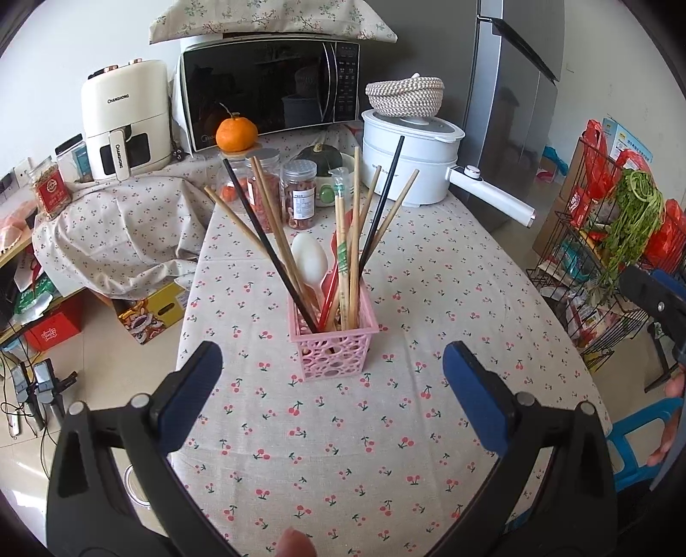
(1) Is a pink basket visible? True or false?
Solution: true
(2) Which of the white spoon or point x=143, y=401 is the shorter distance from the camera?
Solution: point x=143, y=401
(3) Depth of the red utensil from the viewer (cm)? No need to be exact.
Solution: 26
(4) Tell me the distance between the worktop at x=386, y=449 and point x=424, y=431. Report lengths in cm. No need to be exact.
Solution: 5
